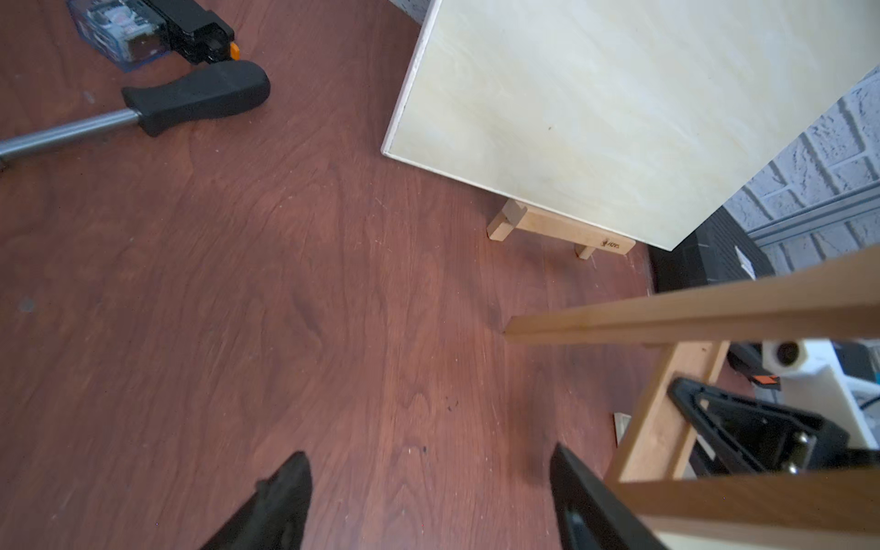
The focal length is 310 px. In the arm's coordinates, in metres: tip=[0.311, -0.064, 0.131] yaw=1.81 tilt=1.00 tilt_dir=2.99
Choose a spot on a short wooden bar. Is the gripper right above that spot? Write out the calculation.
Short wooden bar: at (562, 228)
Spot straight below the gripper: (332, 441)
Error right in the picture ≈ 0.192 m
Error up in the picture ≈ 0.181 m
Picture right, in the arm's axes = (cos(yaw), sin(yaw)) = (cos(1.81), sin(1.81)) = (-0.237, 0.972)
Picture up, in the arm's axes = (-sin(yaw), cos(yaw)) = (-0.972, -0.237)
Move = error right * picture right + error up * picture up = 0.192 * (-0.237, 0.972) + 0.181 * (-0.972, -0.237) = (-0.221, 0.144) m
Goal = tip + move = (0.311, -0.064) + (-0.221, 0.144) = (0.090, 0.080) m
Length of the move = sqrt((-0.221)^2 + 0.144^2) = 0.264 m
Lined up (within 0.02 m)? 0.264 >= 0.02, so no
